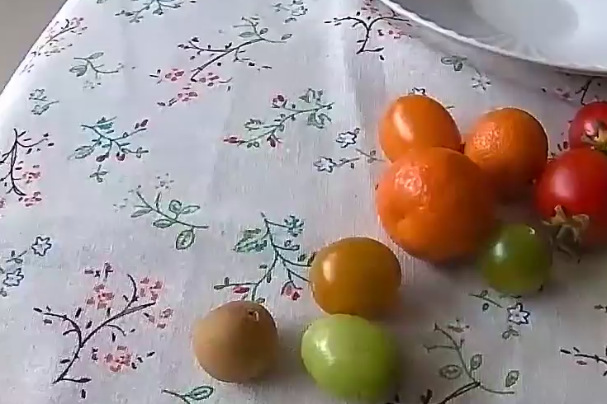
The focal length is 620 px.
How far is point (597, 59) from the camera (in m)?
0.254
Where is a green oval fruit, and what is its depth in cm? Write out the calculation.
Location: (348, 354)
Endpoints: (302, 354), (396, 363)
Apparent size = sqrt((396 - 302)^2 + (363 - 354)^2) = 94 px
True size ≈ 3.0 cm
Depth = focal length * true size / apparent size = 620 * 3.0 / 94 = 19.8 cm
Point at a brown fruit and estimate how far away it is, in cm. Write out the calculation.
Location: (234, 340)
Endpoints: (192, 341), (277, 341)
Apparent size = 277 - 192 = 85 px
True size ≈ 2.8 cm
Depth = focal length * true size / apparent size = 620 * 2.8 / 85 = 20.4 cm
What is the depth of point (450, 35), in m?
0.236
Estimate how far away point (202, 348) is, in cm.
19.5
